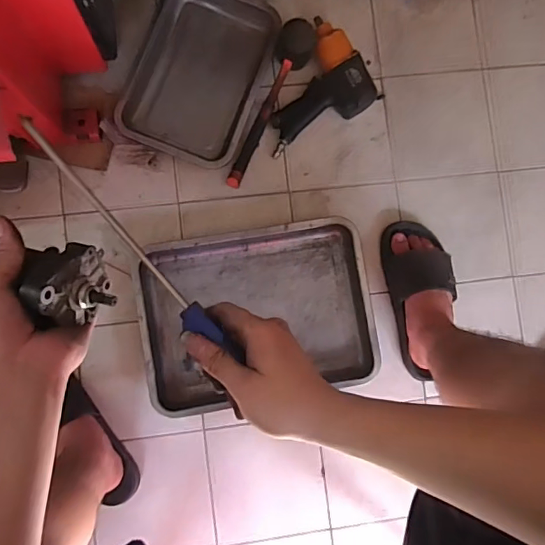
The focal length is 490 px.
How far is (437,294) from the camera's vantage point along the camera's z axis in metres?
0.827

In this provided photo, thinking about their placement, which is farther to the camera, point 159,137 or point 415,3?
point 415,3

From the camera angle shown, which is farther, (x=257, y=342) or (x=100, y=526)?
(x=100, y=526)

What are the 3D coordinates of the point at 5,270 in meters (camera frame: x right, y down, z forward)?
(-0.191, -0.002, 0.354)

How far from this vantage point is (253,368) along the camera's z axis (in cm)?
36.7

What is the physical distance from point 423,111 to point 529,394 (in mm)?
660

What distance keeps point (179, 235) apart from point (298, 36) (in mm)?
406

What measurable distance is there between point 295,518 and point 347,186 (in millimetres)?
611

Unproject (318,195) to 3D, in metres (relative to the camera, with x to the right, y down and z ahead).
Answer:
(0.085, -0.142, 0.917)

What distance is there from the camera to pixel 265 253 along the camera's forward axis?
90.1cm

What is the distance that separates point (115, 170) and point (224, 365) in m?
0.624

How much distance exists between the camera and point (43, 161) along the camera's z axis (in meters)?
0.857

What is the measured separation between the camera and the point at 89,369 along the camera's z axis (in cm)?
85.3

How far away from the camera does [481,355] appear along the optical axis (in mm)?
592

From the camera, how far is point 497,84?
0.979 meters

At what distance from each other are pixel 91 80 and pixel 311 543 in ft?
3.048

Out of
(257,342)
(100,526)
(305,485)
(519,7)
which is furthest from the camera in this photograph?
(519,7)

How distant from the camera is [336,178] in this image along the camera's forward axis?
36.13 inches

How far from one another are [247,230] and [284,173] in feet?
0.452

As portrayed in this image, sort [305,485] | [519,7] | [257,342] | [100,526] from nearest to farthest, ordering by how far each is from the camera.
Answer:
[257,342]
[100,526]
[305,485]
[519,7]

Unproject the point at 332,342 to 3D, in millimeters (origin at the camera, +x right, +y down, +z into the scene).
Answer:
(111, 129, 915)

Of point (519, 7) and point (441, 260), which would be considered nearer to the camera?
point (441, 260)

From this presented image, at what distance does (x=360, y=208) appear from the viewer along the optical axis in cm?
92.4
